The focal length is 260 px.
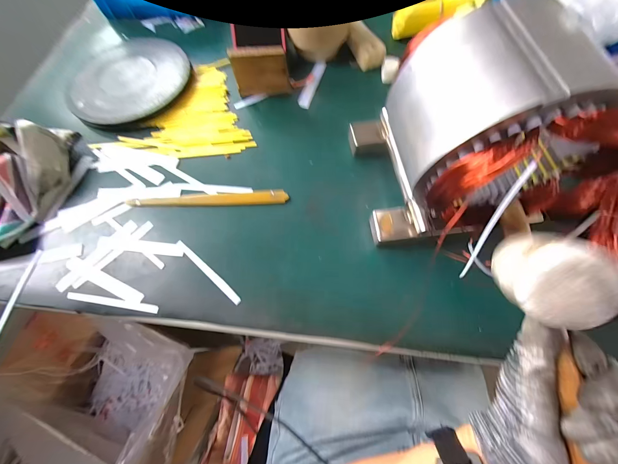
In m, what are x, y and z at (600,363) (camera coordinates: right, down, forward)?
(0.221, 0.099, 0.197)

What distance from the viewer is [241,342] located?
0.922m

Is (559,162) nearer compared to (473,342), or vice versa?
(559,162)

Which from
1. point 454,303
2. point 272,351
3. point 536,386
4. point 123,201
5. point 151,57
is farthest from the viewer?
point 272,351

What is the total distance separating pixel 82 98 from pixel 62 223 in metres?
0.222

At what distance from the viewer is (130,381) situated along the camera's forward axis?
0.722 meters

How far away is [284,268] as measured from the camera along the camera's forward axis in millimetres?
318

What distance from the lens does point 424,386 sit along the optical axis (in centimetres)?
40.0

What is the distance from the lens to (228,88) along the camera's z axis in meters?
0.429

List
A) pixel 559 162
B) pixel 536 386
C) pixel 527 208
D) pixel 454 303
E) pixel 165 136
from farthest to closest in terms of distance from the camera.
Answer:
pixel 165 136 > pixel 454 303 > pixel 527 208 > pixel 559 162 > pixel 536 386

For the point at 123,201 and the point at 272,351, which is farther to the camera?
the point at 272,351

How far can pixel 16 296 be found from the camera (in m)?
0.300

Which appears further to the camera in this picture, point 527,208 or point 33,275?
point 33,275

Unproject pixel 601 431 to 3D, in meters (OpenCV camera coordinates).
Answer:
(0.209, 0.143, 0.186)

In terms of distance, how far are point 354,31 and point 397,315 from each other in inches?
17.60

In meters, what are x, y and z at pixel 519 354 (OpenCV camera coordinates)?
(0.173, 0.101, 0.214)

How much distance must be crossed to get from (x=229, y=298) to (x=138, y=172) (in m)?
0.230

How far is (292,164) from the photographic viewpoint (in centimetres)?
37.4

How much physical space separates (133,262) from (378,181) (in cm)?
32.9

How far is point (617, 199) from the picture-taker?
0.311 meters

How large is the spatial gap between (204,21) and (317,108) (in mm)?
318

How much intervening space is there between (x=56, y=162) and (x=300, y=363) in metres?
0.476

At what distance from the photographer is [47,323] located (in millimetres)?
644
